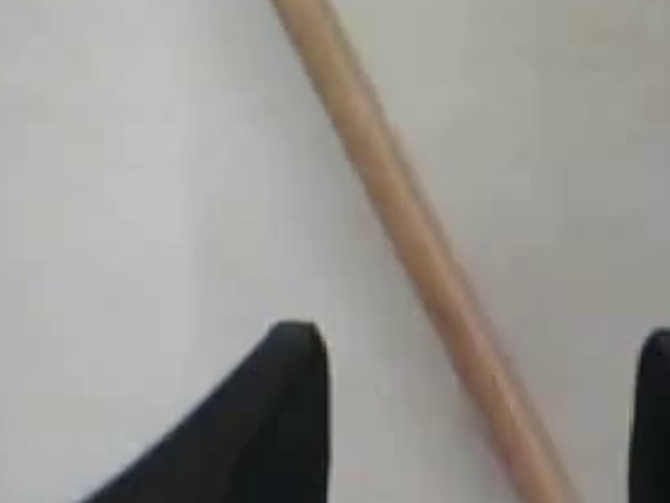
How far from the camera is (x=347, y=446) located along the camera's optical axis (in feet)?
0.65

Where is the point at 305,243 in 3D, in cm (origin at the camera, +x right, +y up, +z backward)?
(-0.5, 0.1, -19.2)

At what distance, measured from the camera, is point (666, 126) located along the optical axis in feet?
0.60

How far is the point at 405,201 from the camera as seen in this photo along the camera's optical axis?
0.619 feet

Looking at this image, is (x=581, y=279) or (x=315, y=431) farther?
(x=581, y=279)

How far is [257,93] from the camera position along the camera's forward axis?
18.8cm

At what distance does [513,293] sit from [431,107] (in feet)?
0.11

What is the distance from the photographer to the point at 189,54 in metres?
0.19

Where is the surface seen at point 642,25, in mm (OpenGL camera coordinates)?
(47, 35, -179)

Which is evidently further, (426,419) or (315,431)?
(426,419)

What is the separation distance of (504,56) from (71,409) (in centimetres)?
9.0

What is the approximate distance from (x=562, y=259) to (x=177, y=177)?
0.205 ft

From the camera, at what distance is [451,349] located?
0.19m

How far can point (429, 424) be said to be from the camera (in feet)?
0.64

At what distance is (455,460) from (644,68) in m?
0.07

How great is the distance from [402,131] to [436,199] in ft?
0.04

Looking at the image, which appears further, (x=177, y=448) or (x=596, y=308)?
(x=596, y=308)

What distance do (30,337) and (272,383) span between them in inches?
4.19

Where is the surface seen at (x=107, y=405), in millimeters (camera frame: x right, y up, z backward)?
(-36, -24, -201)

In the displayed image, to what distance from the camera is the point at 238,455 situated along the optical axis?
9.1 centimetres

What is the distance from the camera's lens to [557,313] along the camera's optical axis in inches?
7.46
